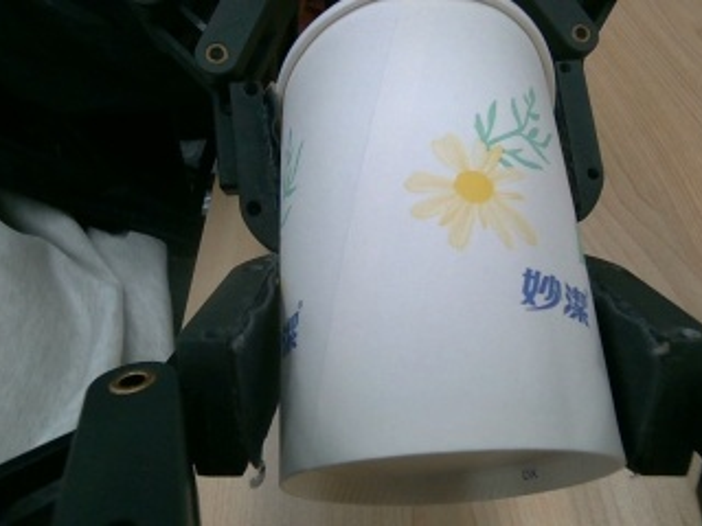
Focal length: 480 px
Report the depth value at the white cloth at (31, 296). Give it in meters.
Roughly 0.268 m from the viewpoint.
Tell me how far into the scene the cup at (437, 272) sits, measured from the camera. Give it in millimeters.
The camera is 62 mm from the cup at (437, 272).
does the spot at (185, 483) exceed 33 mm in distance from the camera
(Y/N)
Y.
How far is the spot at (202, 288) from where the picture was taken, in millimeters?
281 mm or so.
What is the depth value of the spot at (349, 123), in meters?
About 0.075 m from the camera.
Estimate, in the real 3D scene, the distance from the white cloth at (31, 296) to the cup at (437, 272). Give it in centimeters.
approx 27.6 cm
